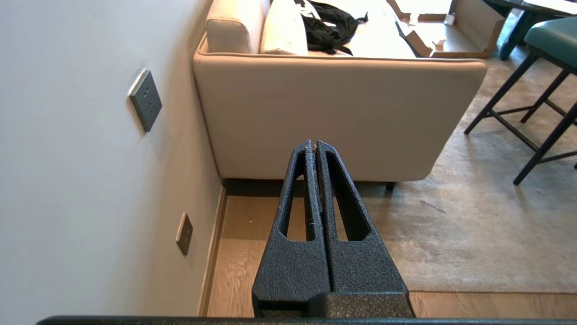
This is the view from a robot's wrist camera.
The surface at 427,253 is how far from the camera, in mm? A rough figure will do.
Around 1155 mm.
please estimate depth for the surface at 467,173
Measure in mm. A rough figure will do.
It's 1427 mm away.
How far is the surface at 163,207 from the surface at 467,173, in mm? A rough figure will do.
I get 1390 mm.
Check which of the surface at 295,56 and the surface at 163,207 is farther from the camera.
Farther: the surface at 295,56
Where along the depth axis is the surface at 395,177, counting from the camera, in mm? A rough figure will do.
That's 1181 mm.
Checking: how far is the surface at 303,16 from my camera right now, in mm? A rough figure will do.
1356 mm from the camera.
